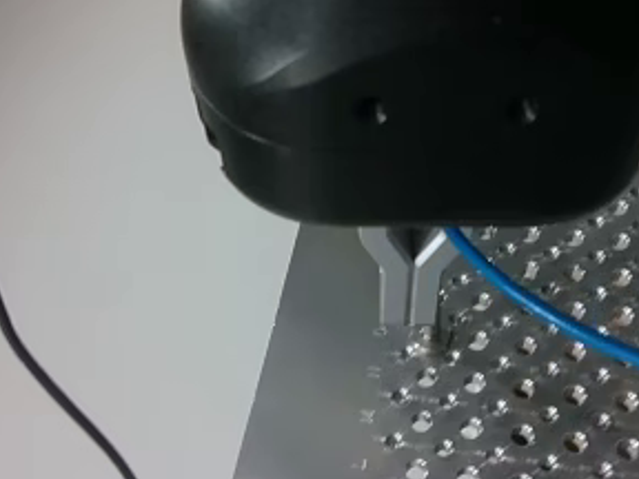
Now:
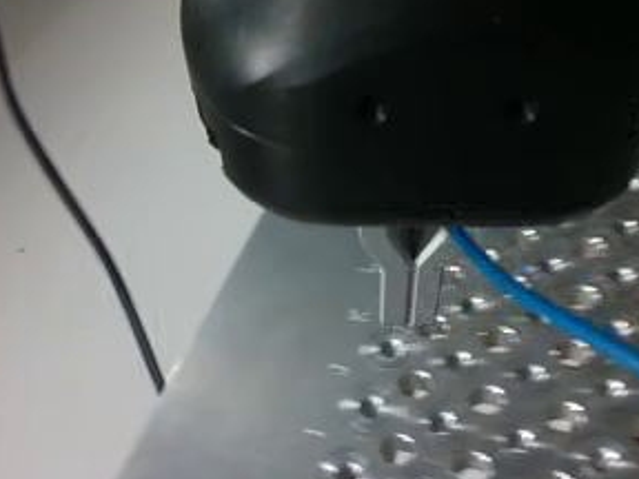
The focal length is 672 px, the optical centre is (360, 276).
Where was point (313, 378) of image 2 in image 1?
out of view
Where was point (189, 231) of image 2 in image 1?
[187, 430]
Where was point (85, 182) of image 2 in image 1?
[76, 375]
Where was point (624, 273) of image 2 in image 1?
[549, 462]
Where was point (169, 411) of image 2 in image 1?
out of view
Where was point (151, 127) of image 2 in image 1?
[127, 307]
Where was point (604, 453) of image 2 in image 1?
out of view
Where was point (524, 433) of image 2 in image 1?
out of view
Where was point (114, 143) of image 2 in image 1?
[94, 326]
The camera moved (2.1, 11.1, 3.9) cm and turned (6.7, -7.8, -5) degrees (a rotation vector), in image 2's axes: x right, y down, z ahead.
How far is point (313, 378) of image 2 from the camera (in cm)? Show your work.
In image 1: out of view, so can't triangulate
Depth ≈ 19.6 cm
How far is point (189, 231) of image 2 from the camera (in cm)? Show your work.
In image 1: (187, 430)
Lens distortion: small
Without the rotation = (187, 430) rotated by (-6.7, 7.8, 5) degrees = (262, 498)
Disparity in y = 498 − 231 = 267 px
Pixels from centre = 498 − 276 = 222 px
Depth = (focal length × move down − pixels from centre × move ahead) / disparity = (672 × 11.1 − 222 × 3.9) / 267 = (7459.2 − 865.8) / 267 = 6593.4 / 267 = 24.7 cm
